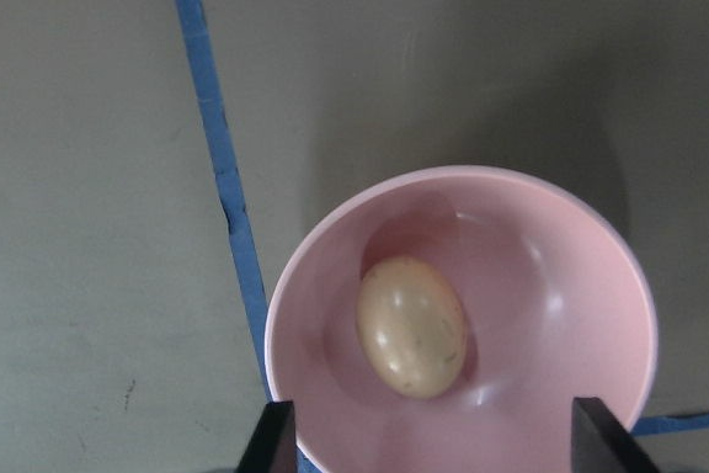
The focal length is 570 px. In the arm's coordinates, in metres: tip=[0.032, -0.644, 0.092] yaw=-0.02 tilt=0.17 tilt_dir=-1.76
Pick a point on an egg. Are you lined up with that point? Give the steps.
Egg: at (411, 324)
Spot straight below the gripper: (423, 333)
Offset right in the picture ~ -0.005 m
Offset up in the picture ~ 0.003 m
Picture right, in the arm's axes = (cos(yaw), sin(yaw)) = (cos(-0.02), sin(-0.02)) = (1.000, -0.020)
Picture up, in the arm's axes = (-sin(yaw), cos(yaw)) = (0.020, 1.000)
Move = offset right * picture right + offset up * picture up = -0.005 * (1.000, -0.020) + 0.003 * (0.020, 1.000) = (-0.005, 0.003) m
New position = tip + move = (0.032, -0.644) + (-0.005, 0.003) = (0.027, -0.641) m
Distance to move = sqrt((-0.005)**2 + 0.003**2) = 0.006 m
Lined up (within 0.02 m)? 0.006 < 0.02, so yes
